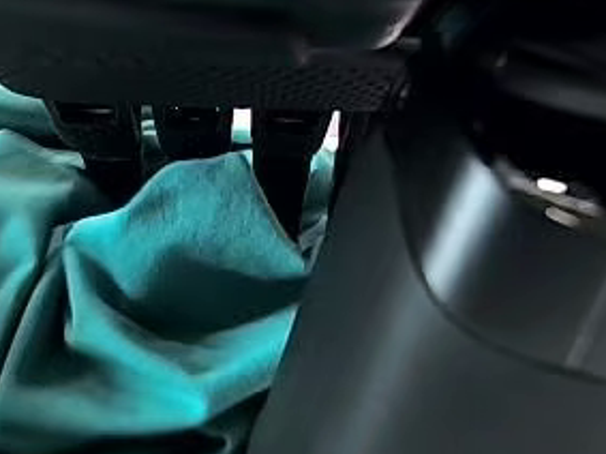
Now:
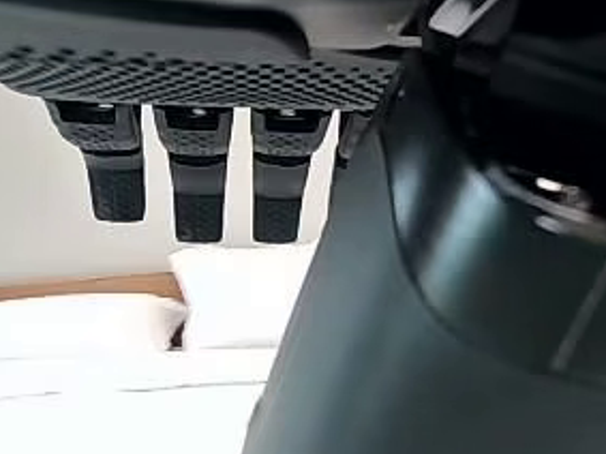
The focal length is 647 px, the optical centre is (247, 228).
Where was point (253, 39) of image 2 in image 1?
on the gripper
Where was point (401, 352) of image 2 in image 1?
on the gripper
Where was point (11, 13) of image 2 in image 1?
on the gripper
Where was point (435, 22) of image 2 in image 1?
on the gripper
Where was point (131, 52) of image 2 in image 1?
on the gripper
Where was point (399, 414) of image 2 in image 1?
on the gripper
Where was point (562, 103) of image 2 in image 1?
on the gripper
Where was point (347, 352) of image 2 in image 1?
on the gripper
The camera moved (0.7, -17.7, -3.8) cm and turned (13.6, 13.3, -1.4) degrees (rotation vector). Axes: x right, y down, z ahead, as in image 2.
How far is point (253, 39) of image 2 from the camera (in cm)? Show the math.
Match in image 1: it moves with the camera, so can't triangulate
Depth ≈ 6.5 cm
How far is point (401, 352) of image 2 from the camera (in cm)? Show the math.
Match in image 1: it moves with the camera, so can't triangulate
Depth ≈ 5.6 cm
